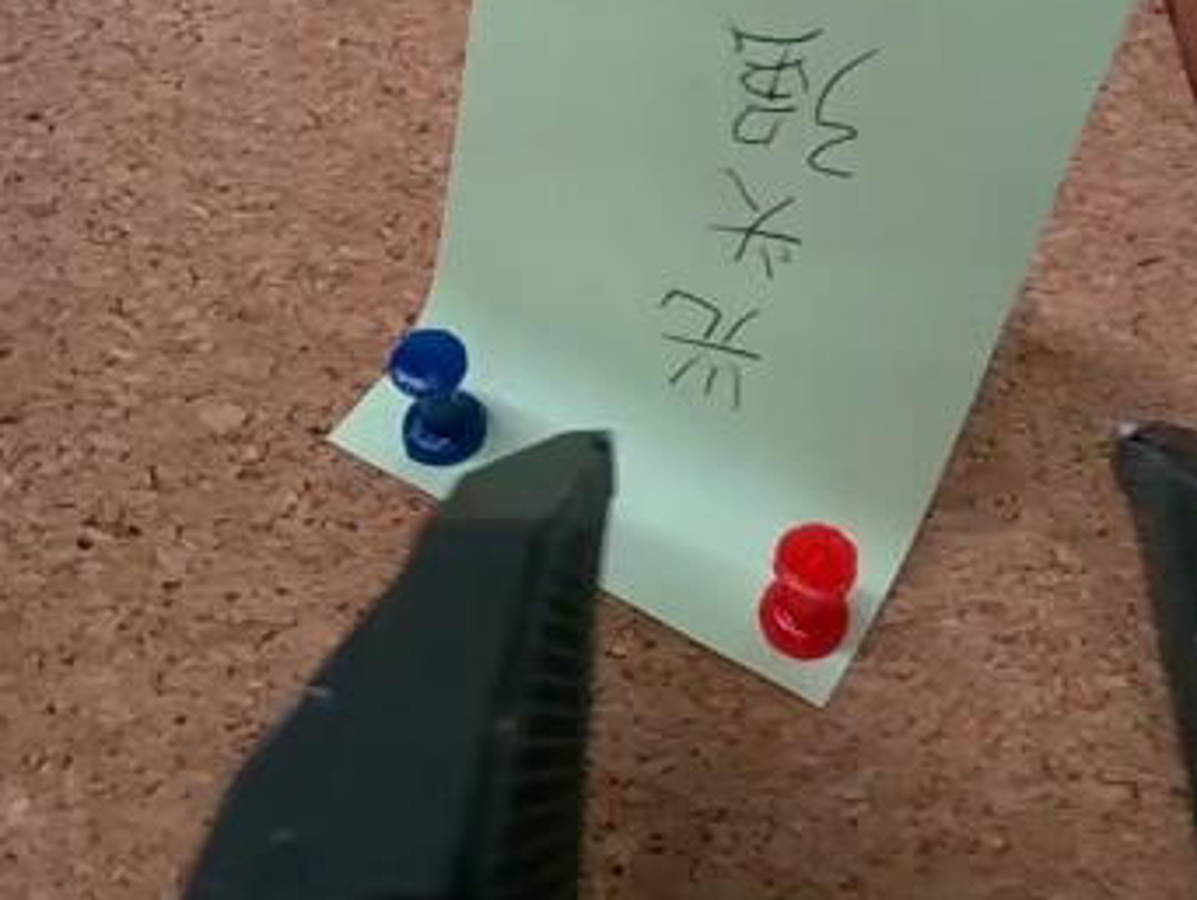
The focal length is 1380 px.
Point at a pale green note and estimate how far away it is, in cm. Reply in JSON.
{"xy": [799, 180], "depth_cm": 10.9}
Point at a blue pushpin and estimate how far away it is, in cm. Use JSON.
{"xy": [435, 393], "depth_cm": 11.6}
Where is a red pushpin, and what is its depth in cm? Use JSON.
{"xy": [813, 583], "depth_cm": 10.6}
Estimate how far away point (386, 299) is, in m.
0.134
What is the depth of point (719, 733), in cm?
11.0
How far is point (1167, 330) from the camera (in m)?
0.138
